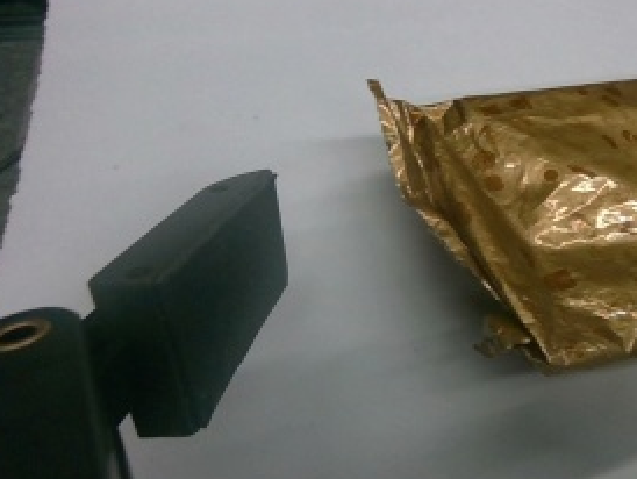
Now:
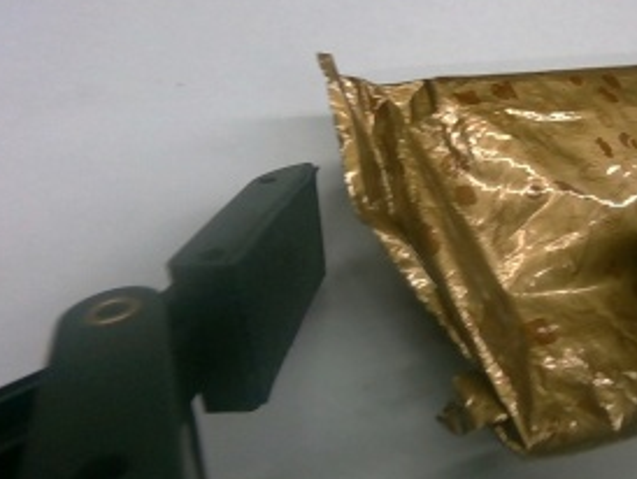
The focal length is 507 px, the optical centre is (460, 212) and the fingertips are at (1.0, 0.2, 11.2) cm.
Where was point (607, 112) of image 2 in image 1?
[611, 114]
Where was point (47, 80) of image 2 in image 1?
[156, 119]
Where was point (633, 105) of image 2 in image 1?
[633, 107]
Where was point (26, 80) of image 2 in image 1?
[141, 120]
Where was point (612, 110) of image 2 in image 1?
[615, 112]
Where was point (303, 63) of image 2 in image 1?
[353, 96]
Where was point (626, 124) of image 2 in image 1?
[628, 122]
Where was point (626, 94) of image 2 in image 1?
[627, 99]
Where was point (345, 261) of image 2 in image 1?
[392, 241]
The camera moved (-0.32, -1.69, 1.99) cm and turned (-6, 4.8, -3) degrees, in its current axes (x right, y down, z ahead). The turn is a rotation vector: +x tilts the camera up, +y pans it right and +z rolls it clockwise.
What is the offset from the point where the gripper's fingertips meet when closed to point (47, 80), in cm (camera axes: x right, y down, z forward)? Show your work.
Same point in image 1: (156, 119)
Lens distortion: small
Corrected for the turn = (156, 119) rotated by (6, -4.8, 3) degrees = (93, 37)
Disparity in x = 93 - 47 = 46 px
Pixels from centre = 93 - 460 = -367 px
Depth = (focal length * move right - pixels from centre * move ahead) / disparity = (507 * (-0.32) - (-367) * 1.99) / 46 = (-162.24 - (-730.33)) / 46 = 568.09 / 46 = 12.3 cm
Right of the camera: about -10.2 cm
Down from the camera: about -3.2 cm
From the fingertips = (right, down, depth) - fingertips = (-10.2, -3.2, 12.3) - (1.0, 0.2, 11.2) = (-11.2, -3.4, 1.1) cm
Between the fingers? no
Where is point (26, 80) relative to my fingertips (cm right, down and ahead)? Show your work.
Same point in image 1: (141, 120)
Lens distortion: small
Corrected for the turn = (141, 120) rotated by (6, -4.8, 3) degrees = (75, 37)
Disparity in x = 75 - 26 = 49 px
Pixels from centre = 75 - 460 = -385 px
Depth = (focal length * move right - pixels from centre * move ahead) / disparity = (507 * (-0.32) - (-385) * 1.99) / 49 = (-162.24 - (-766.15)) / 49 = 603.91 / 49 = 12.3 cm
Right of the camera: about -10.7 cm
Down from the camera: about -3.2 cm
From the fingertips = (right, down, depth) - fingertips = (-10.7, -3.2, 12.3) - (1.0, 0.2, 11.2) = (-11.7, -3.4, 1.1) cm
Between the fingers? no
